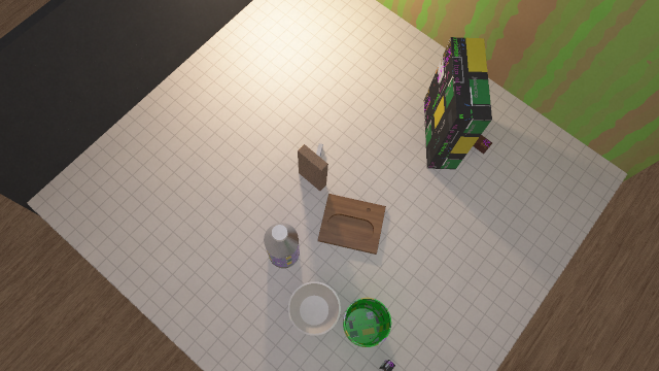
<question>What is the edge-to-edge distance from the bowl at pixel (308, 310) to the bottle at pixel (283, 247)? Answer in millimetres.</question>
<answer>53</answer>
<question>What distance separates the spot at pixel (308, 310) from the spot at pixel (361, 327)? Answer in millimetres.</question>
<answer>119</answer>
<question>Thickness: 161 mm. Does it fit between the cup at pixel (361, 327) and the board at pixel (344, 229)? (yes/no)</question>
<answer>no</answer>
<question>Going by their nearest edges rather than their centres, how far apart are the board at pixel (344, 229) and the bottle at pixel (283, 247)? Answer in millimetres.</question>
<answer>44</answer>
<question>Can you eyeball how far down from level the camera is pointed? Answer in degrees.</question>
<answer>70</answer>
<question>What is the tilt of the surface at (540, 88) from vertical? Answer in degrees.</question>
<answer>0</answer>
